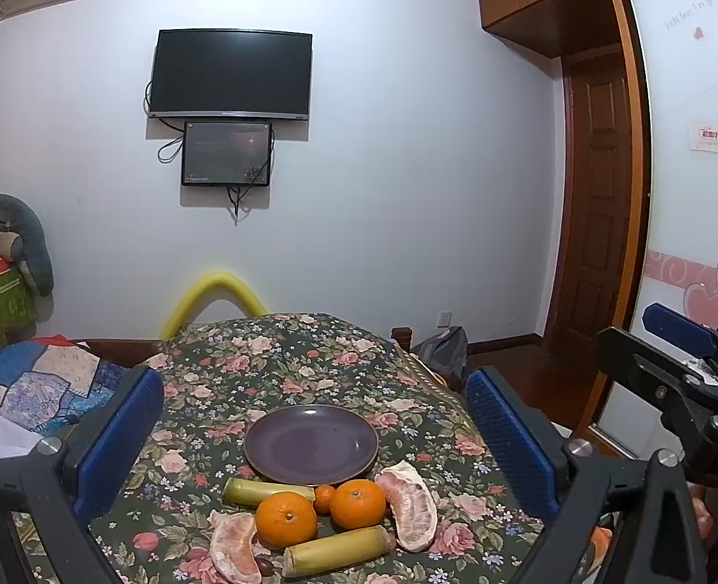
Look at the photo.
**Question:** Find the difference in distance from the camera, pixel <563, 42> versus the empty purple plate at <312, 444>. Answer in meters. No need to be exact.
**Answer:** 1.1

**Question:** Distance to pixel <565, 367> exceeds distance to pixel <167, 337> by how much? Answer in meters. No need to be exact.
**Answer:** 0.5

**Question:** How far is pixel <563, 42> away from the empty purple plate at <312, 444>? Answer in meters. No need to be exact.
**Answer:** 2.5

**Question:** distance from pixel <393, 324> to pixel <287, 431>? Answer in meters. No need to be exact.
**Answer:** 1.5

**Question:** Could you tell me how far apart pixel <565, 367> and pixel <294, 232> really are? Answer in meters. No need to be exact.
**Answer:** 1.9

